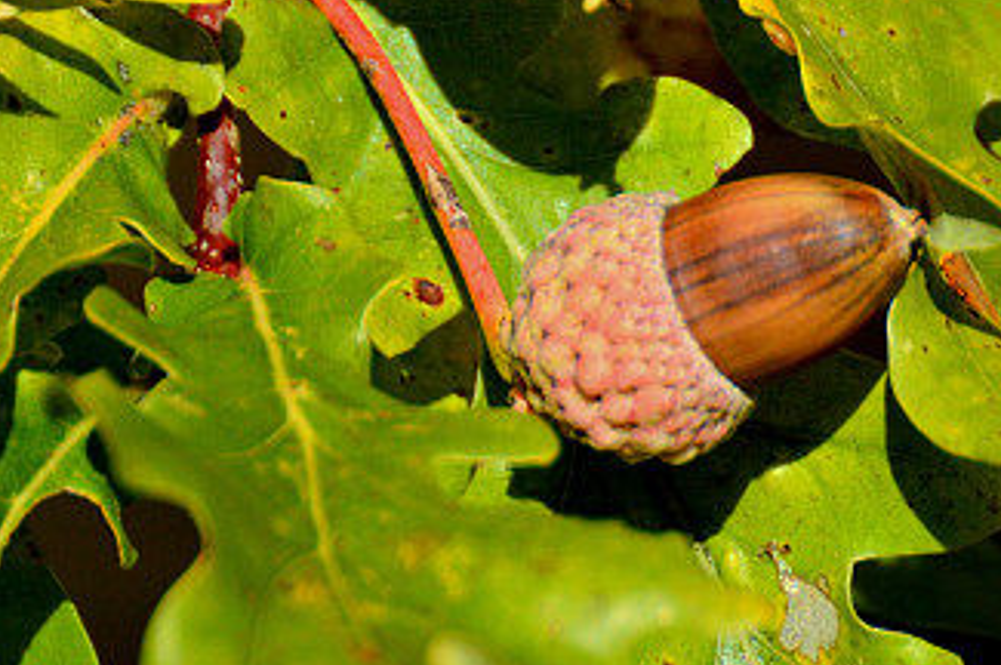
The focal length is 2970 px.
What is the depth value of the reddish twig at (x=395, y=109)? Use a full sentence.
The reddish twig at (x=395, y=109) appears at a camera distance of 19.9 centimetres.
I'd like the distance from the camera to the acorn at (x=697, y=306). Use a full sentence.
Relative to the camera, the acorn at (x=697, y=306) sits at a depth of 19.0 centimetres.
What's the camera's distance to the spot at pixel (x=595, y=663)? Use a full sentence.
The range from the camera to the spot at pixel (x=595, y=663) is 15.6 centimetres.
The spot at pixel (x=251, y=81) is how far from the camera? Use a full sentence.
From where the picture was taken, the spot at pixel (x=251, y=81) is about 20.3 centimetres away.
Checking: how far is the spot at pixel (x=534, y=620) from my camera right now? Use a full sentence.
The scene depth at the spot at pixel (x=534, y=620) is 15.8 centimetres.
